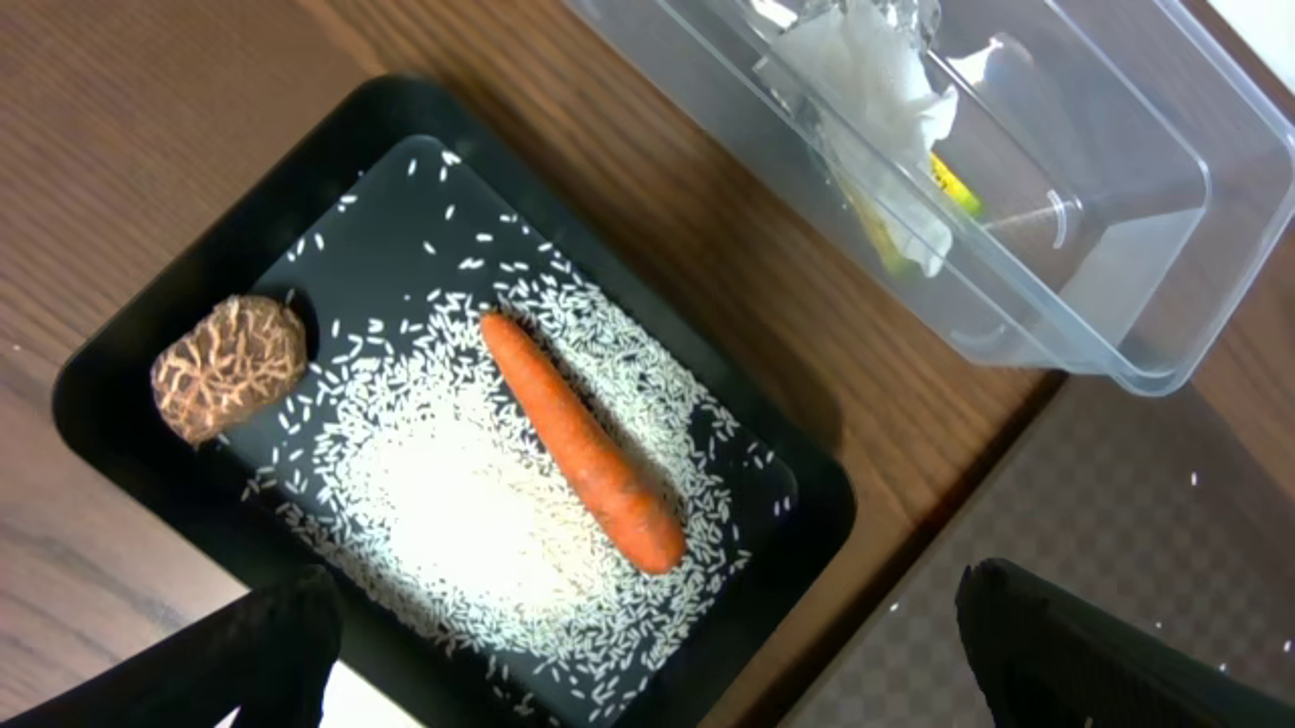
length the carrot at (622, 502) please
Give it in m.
0.136m

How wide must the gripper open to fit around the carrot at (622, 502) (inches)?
0.9in

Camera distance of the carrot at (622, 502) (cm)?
27.7cm

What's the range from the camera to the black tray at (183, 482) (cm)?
26.5cm

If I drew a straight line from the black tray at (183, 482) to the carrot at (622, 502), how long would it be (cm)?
17.9cm

